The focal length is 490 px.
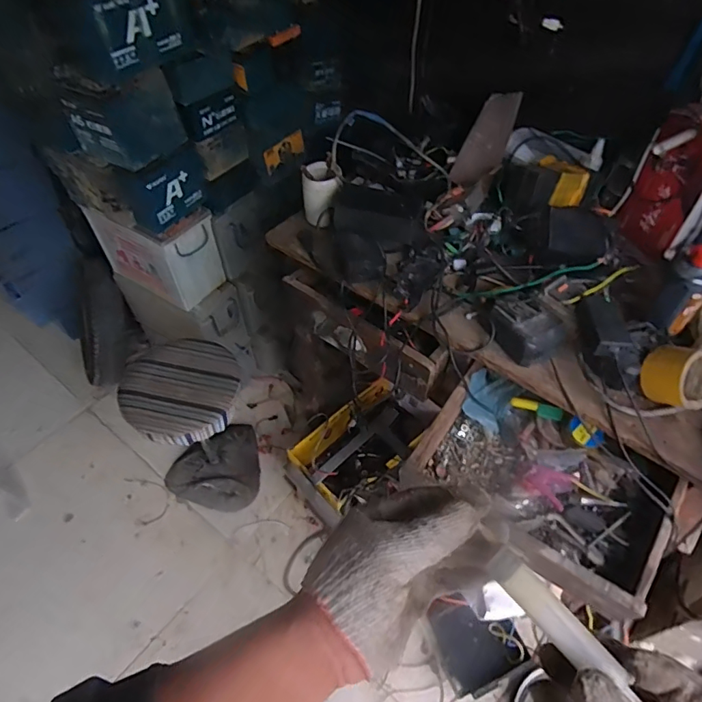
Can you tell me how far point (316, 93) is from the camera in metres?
1.326

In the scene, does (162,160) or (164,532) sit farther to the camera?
(164,532)

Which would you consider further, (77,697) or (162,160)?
(162,160)

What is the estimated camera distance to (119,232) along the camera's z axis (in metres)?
1.232

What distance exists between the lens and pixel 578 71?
102.3 centimetres

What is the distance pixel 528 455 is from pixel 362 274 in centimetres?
44.6

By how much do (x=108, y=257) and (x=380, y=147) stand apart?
797mm

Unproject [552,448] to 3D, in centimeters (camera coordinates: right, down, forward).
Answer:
(35.8, 17.3, 87.6)

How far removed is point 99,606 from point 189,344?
34.23 inches

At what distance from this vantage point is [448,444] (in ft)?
3.012

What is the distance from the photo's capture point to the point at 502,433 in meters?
0.909

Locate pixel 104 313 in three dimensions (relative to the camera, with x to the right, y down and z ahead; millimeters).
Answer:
(-783, -120, 1563)

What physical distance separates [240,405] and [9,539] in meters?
0.779

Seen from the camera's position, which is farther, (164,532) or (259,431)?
(259,431)

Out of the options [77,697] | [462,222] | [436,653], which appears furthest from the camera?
[436,653]

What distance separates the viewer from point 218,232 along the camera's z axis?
1307 mm

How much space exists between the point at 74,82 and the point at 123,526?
3.912 feet

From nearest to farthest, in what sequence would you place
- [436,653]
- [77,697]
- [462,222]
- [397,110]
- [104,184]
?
[77,697] < [462,222] < [104,184] < [436,653] < [397,110]

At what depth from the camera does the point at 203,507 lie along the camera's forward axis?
149.7 cm

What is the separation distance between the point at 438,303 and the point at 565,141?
0.548 meters

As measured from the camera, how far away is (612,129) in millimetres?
1033

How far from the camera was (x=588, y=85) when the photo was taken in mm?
1027

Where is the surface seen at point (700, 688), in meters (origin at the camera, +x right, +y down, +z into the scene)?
(0.191, 0.184, 0.268)
